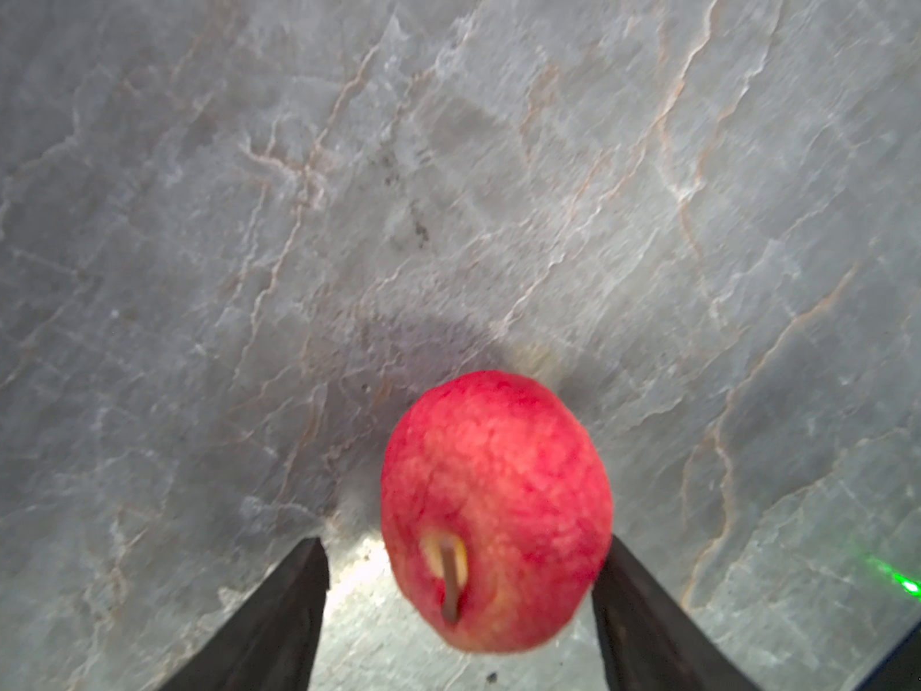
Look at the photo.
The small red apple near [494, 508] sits 33 mm from the gripper's fingertips.
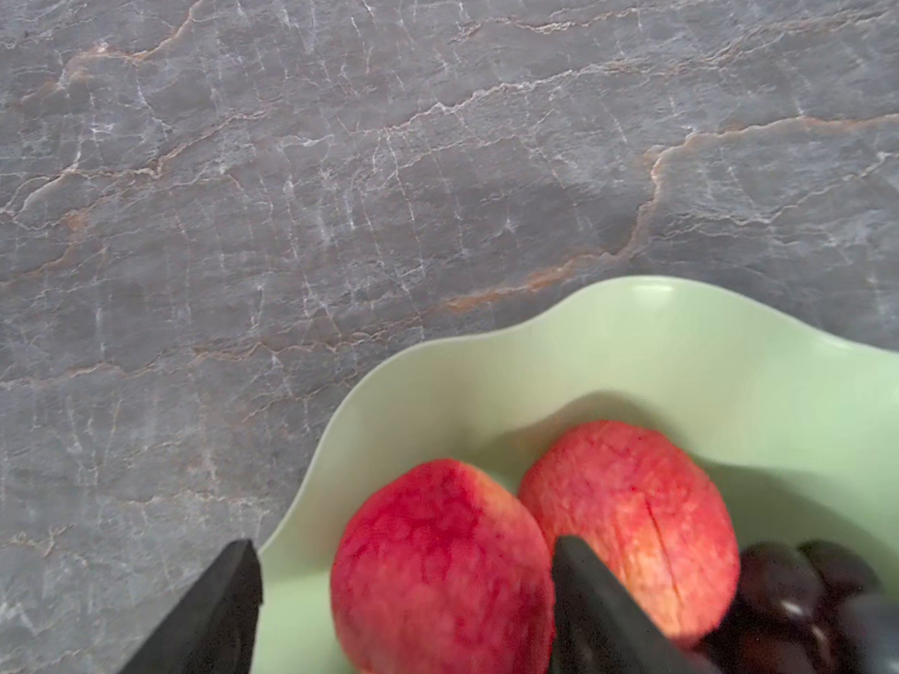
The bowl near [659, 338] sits 92 mm from the gripper's fingertips.
